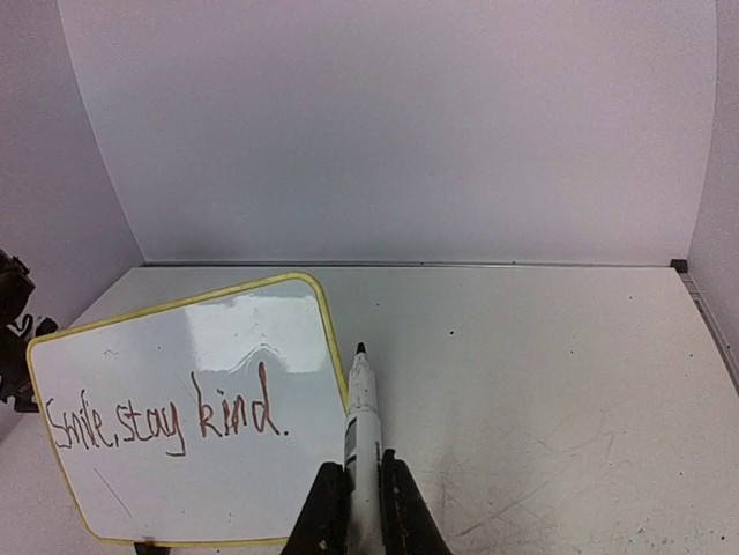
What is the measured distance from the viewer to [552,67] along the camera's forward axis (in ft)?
1.449

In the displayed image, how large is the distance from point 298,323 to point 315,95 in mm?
427

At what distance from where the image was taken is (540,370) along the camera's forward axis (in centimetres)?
40.9

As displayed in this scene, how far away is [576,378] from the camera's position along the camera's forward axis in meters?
0.386

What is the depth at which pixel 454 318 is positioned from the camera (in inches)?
20.14

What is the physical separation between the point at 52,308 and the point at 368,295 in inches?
26.13

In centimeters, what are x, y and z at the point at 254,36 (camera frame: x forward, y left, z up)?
(52.7, 16.6, 37.9)

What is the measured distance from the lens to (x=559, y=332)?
17.72 inches

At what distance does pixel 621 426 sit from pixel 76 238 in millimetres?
993

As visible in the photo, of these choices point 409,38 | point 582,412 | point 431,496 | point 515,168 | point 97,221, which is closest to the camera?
point 431,496

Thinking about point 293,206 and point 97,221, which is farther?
point 97,221

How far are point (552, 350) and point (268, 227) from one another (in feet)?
1.757

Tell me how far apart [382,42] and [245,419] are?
49.8cm

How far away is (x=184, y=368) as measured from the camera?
0.274 m

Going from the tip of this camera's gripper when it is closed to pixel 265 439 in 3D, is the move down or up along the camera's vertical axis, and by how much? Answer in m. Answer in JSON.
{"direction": "down", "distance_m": 0.065}

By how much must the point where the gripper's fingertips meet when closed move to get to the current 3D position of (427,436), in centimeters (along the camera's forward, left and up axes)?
(27.6, -6.3, -10.3)

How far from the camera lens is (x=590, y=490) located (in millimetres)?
279

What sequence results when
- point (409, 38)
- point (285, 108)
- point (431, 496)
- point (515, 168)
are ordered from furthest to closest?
point (285, 108), point (515, 168), point (409, 38), point (431, 496)

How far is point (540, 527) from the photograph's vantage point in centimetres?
26.5

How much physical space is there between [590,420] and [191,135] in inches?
29.78

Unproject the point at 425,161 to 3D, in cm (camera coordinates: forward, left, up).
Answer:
(57.7, -9.6, 17.8)

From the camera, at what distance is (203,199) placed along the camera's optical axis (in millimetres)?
740

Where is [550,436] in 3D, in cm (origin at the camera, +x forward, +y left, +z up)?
(33.8, -18.4, -15.2)

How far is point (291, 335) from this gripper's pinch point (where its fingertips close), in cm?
18.3

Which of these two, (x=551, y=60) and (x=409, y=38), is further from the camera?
(x=409, y=38)

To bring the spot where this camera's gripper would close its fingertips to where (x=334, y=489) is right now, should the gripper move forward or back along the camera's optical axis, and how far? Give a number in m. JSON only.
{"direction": "back", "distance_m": 0.017}

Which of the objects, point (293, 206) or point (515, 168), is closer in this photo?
point (515, 168)
